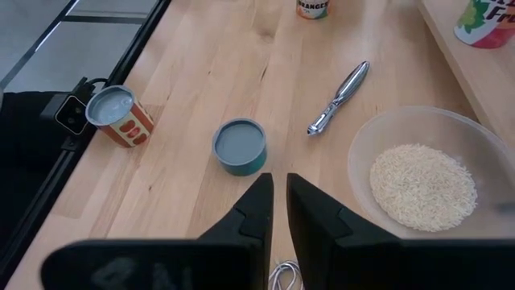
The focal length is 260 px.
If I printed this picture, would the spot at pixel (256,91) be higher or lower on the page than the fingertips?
higher
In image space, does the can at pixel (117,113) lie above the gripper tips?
yes
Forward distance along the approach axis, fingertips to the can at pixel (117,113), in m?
0.223 metres
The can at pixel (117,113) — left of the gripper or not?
yes
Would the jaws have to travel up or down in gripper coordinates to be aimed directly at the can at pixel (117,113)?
down
